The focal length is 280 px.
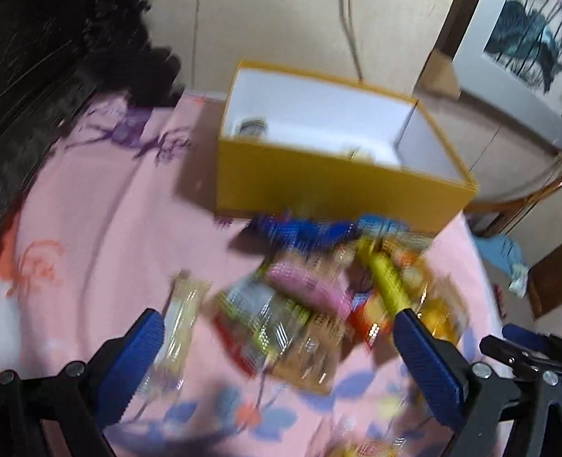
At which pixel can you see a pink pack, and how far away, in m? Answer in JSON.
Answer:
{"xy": [310, 289], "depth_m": 0.238}

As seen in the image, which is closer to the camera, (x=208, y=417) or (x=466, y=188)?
(x=208, y=417)

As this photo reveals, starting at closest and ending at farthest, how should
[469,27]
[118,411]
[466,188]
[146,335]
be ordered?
1. [118,411]
2. [146,335]
3. [466,188]
4. [469,27]

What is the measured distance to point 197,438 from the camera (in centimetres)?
19.6

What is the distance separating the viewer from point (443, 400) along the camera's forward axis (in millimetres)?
65

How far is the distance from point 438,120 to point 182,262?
2.159ft

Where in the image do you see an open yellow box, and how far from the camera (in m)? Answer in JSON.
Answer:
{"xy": [337, 180], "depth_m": 0.293}

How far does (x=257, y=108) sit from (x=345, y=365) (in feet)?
1.36

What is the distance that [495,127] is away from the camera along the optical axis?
586 millimetres

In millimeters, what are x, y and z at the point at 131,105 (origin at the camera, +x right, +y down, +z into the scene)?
(-289, -238, 459)

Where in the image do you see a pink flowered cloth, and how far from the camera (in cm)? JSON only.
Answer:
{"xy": [102, 231], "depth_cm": 29.8}

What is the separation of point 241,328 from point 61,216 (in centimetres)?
28.0

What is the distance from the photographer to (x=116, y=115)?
43.2 cm

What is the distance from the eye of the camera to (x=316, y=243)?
0.28 m

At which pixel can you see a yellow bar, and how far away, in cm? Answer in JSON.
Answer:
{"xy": [386, 282], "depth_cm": 27.7}

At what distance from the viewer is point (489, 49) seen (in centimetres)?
39.1

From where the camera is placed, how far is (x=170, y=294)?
27.6cm

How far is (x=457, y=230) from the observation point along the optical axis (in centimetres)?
42.6

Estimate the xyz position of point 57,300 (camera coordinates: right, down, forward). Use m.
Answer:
(-0.240, 0.078, 0.228)

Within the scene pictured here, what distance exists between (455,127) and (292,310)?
0.66 metres

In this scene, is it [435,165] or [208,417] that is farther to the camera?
[435,165]
